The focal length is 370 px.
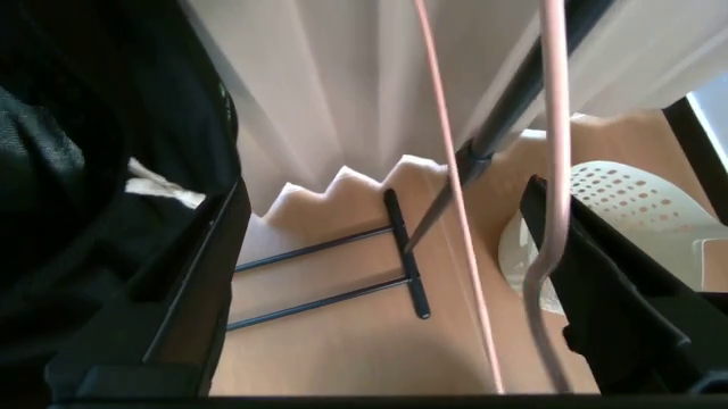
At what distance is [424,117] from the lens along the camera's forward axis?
2.727ft

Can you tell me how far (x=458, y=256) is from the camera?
1.094m

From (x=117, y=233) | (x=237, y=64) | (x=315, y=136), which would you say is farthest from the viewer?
(x=315, y=136)

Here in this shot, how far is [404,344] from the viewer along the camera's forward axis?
3.371 feet

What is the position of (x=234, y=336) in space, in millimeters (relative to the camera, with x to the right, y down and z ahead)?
(-352, 378, 1050)

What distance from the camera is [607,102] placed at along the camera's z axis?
3.268 ft

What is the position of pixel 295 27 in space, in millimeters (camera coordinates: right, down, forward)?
(-80, -223, 468)

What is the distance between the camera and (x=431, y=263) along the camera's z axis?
3.576 feet

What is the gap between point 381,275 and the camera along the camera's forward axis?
108.2 centimetres

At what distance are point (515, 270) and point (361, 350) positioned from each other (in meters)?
0.466

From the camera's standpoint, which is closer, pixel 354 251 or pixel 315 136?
pixel 315 136

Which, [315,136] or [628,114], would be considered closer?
[315,136]

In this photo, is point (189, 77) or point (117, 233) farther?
point (189, 77)

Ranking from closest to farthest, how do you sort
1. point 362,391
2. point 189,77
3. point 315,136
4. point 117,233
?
point 117,233 → point 189,77 → point 315,136 → point 362,391

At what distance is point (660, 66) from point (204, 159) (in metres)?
0.993

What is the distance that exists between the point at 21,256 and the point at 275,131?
1.593 ft

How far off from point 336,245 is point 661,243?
2.712 ft

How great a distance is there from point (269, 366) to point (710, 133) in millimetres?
1409

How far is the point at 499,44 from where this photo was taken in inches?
22.45

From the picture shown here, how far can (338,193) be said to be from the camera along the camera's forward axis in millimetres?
1156

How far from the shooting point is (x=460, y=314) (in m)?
1.048

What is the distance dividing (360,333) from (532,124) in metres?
0.756

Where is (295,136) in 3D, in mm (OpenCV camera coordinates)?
(-122, -129, 712)
